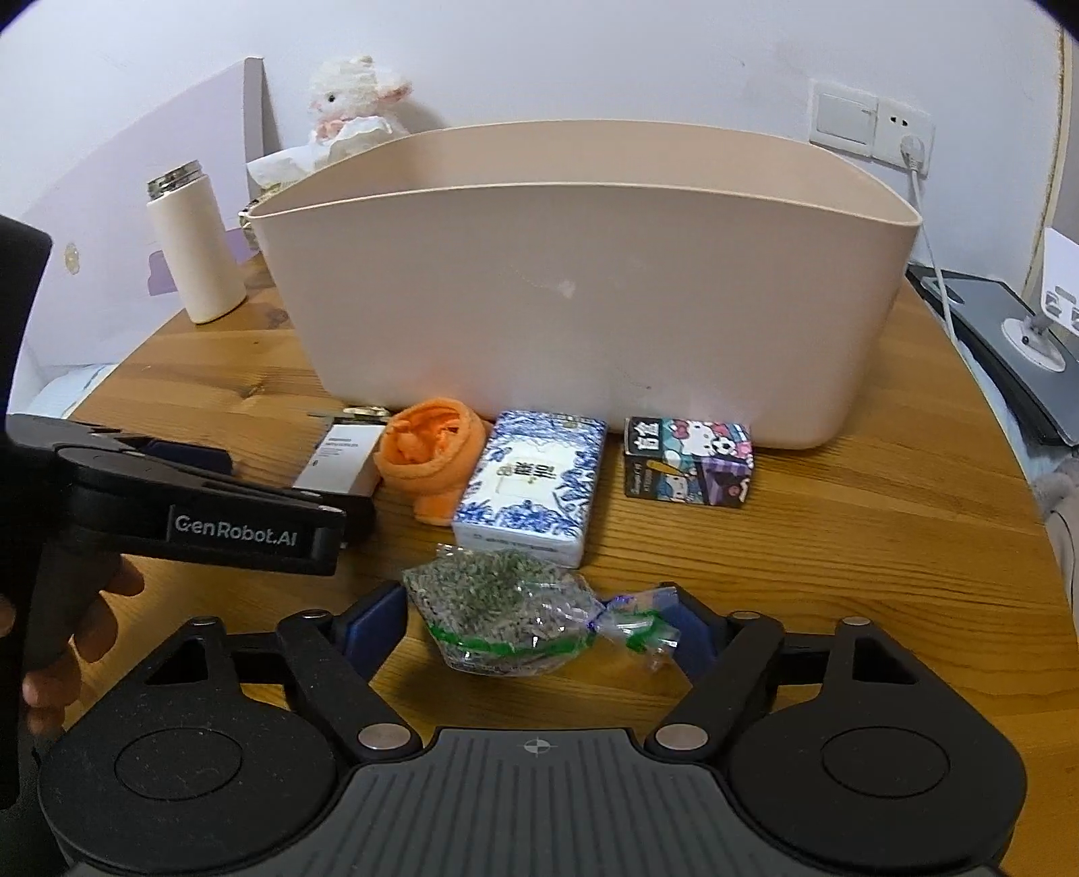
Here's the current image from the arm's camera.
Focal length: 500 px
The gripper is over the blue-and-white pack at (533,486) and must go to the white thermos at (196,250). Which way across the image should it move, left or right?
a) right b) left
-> b
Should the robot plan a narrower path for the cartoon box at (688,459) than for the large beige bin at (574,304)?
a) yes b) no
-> a
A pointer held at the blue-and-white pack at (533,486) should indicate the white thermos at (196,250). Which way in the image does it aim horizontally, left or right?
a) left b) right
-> a
